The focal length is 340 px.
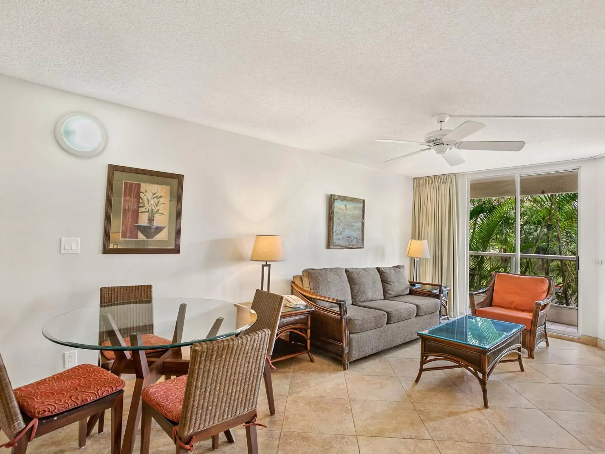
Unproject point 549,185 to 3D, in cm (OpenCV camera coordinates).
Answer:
(348, -58, 483)

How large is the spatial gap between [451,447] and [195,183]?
9.75 feet

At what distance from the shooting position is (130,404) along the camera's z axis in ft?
6.89

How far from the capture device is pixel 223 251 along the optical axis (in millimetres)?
3609

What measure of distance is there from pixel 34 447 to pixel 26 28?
242cm

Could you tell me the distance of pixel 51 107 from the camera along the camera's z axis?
2.66 m

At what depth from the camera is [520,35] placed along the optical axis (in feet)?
6.05

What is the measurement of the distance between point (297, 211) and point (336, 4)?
2.79 m

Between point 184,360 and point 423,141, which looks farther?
point 423,141

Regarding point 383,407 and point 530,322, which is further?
point 530,322

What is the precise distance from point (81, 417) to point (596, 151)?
542 centimetres

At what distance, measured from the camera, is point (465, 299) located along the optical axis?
5.38 meters

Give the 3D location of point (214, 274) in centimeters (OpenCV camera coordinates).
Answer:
(-92, 49, 353)

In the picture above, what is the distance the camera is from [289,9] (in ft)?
5.55

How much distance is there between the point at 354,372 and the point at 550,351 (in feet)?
8.23

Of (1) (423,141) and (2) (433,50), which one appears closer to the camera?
(2) (433,50)

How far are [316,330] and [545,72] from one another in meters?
2.93

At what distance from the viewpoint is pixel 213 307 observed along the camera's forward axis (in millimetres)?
2570

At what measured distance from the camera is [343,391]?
2842mm

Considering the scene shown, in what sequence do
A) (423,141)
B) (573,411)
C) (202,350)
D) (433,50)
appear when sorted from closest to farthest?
(202,350) < (433,50) < (573,411) < (423,141)

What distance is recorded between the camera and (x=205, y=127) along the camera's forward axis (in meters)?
3.50

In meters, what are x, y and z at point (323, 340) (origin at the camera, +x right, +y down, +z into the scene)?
(0.21, 1.19, 3.58)

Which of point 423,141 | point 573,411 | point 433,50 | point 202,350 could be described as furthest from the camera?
point 423,141
